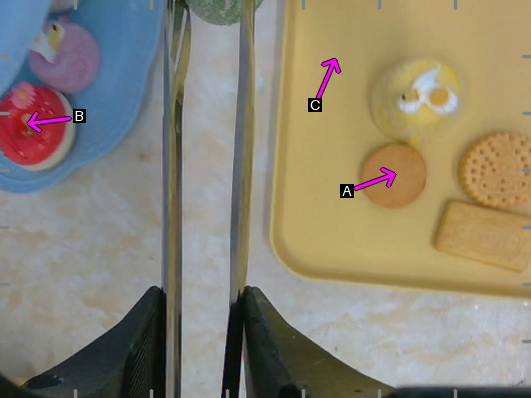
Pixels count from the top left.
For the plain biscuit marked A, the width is 4 centimeters.
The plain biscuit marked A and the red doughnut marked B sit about 27 centimeters from each other.
